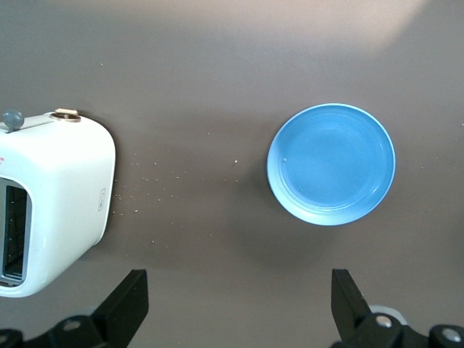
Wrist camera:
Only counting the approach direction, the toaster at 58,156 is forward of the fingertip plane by 22 centimetres.
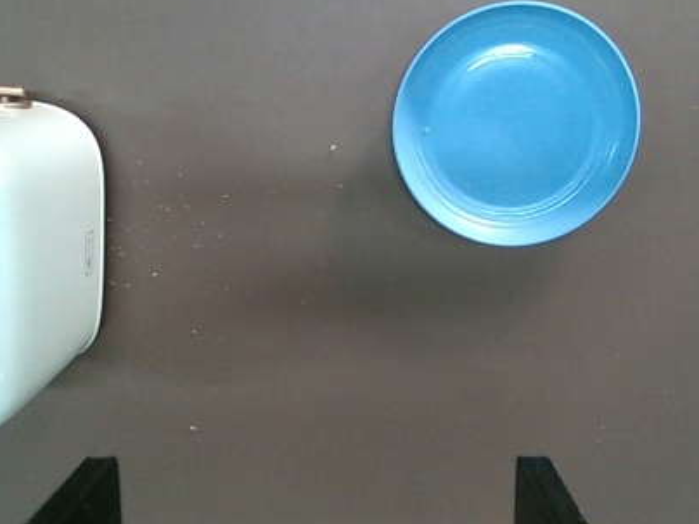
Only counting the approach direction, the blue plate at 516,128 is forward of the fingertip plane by 41 centimetres.
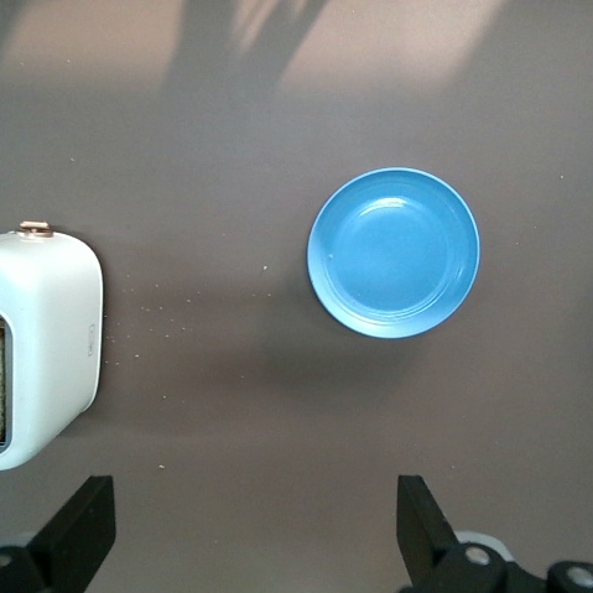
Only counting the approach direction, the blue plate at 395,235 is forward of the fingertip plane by 41 centimetres.
